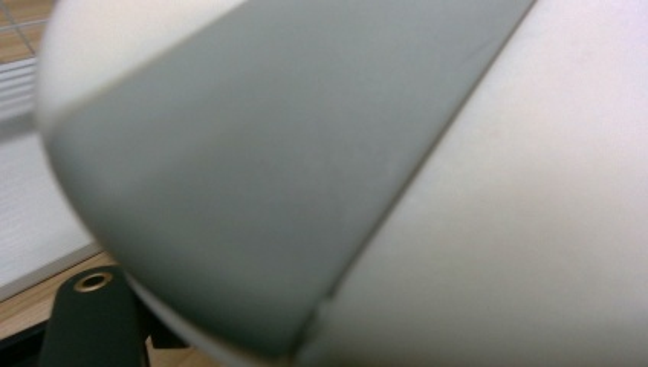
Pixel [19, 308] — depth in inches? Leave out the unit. 5.9
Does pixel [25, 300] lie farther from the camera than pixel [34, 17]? Nope
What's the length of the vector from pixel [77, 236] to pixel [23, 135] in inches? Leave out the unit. 3.0
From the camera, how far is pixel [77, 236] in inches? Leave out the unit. 6.1
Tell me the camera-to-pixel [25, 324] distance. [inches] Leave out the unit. 5.7
